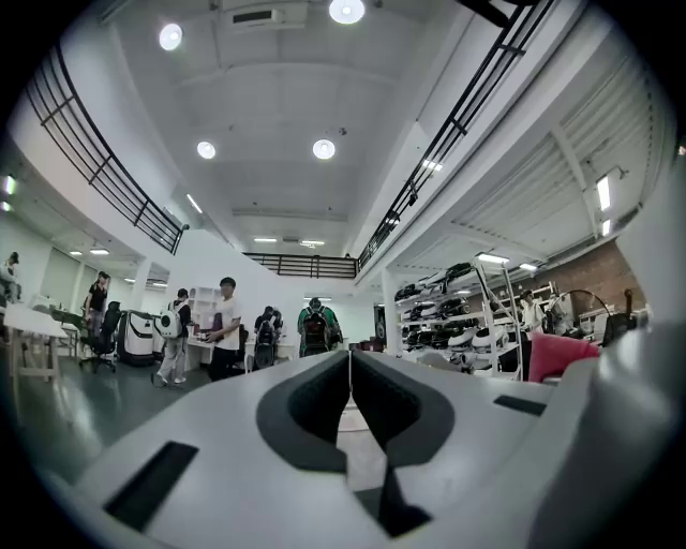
Can you tell how far the spot at (215, 249) is from the camera? (Unit: cm) Roughly is fine. -> Roughly 341 centimetres
The spot at (292, 332) or the spot at (418, 344): which one is farther away from the camera? -> The spot at (292, 332)
So how far away from us is the spot at (397, 351) in this picture? (Unit: cm) Roughly is fine. -> Roughly 276 centimetres
how far is it the spot at (388, 339) to the spot at (397, 351)
(Unit: cm) Roughly is fine. -> Roughly 28 centimetres
